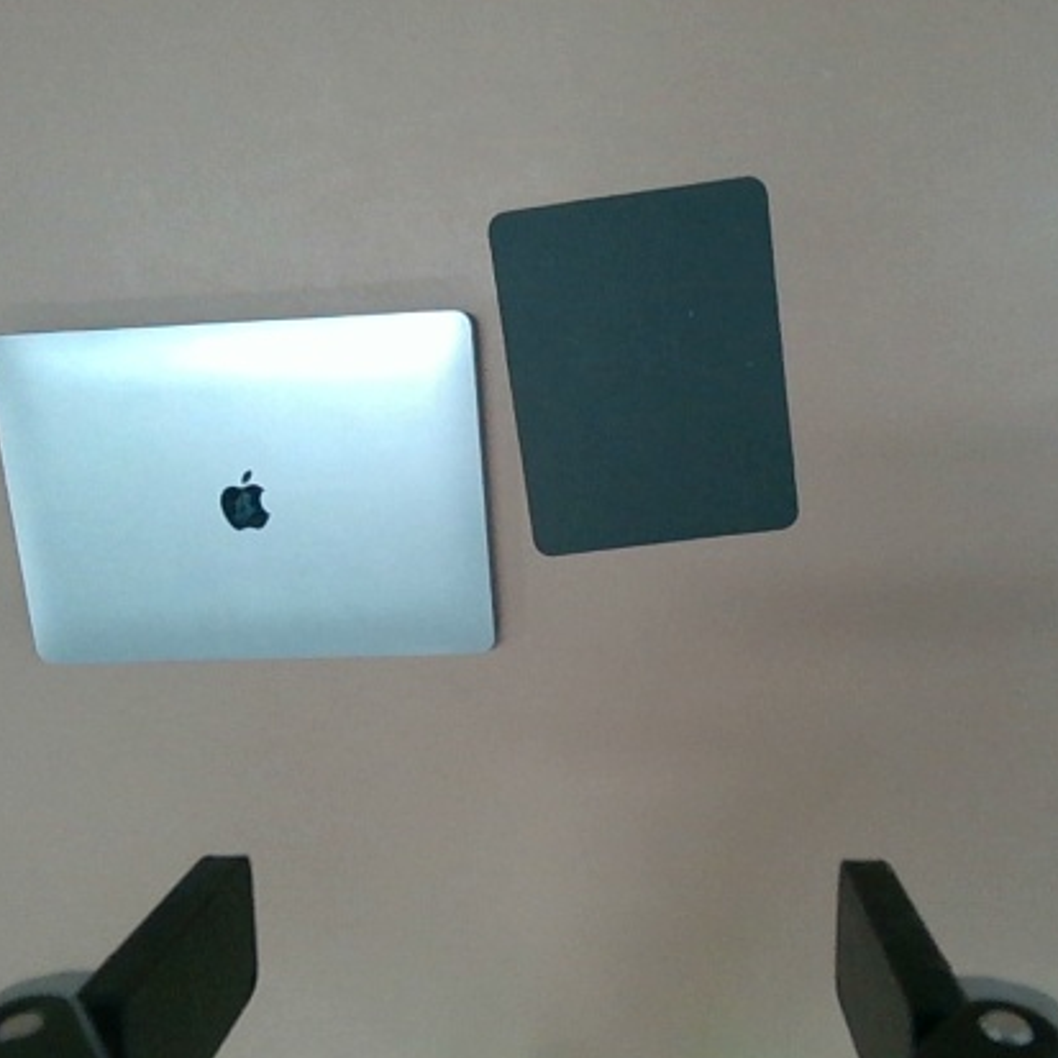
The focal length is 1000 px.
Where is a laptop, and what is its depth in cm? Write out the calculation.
Pixel: (254, 488)
Endpoints: (11, 505), (482, 480)
Span in pixels = √((482 - 11)² + (505 - 480)²) = 472 px
True span ≈ 30.5 cm
Depth = focal length × true span / span in pixels = 1000 × 30.5 / 472 = 64.6 cm
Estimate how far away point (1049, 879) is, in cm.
65.5
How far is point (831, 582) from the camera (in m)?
0.62
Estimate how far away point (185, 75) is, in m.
0.58
